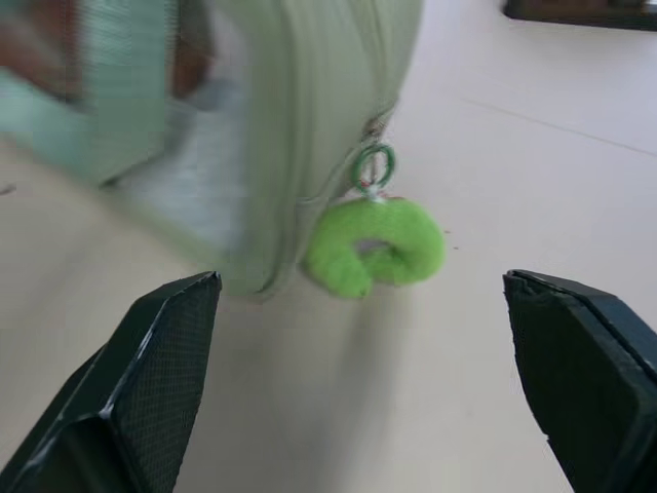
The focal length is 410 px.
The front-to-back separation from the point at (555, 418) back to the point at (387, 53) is 6.8 centimetres.
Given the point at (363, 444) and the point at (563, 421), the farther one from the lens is the point at (363, 444).
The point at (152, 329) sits 6.7 centimetres from the camera.
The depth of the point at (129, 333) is 6.7 centimetres.
